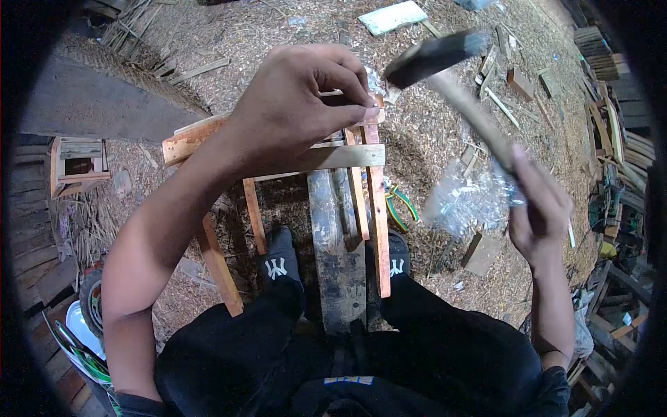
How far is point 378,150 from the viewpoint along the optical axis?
0.201 m

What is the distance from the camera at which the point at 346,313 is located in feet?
1.666

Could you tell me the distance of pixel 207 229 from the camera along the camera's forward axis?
0.734ft

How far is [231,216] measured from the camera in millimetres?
511

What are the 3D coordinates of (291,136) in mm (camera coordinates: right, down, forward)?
(-31, -54, 138)

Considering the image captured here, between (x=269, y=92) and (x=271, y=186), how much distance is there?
410 mm

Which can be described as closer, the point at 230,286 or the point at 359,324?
the point at 230,286

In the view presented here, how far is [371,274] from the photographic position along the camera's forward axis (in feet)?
1.790

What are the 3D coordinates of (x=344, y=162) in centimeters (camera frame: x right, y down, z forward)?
(0.8, -5.1, 20.4)

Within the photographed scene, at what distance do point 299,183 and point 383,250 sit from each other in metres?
0.325

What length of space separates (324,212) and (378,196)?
24.2 cm

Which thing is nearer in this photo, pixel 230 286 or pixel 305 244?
pixel 230 286

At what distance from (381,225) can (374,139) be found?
96 millimetres

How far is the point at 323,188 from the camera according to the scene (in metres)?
0.444

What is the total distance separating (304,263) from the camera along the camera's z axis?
538mm

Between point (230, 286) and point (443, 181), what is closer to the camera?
point (230, 286)

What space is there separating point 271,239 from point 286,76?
462mm

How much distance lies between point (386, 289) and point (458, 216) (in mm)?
383

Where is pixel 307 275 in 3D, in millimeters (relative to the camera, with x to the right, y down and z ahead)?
(-77, 159, 541)

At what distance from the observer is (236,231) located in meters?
0.519

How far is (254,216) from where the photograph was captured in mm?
414
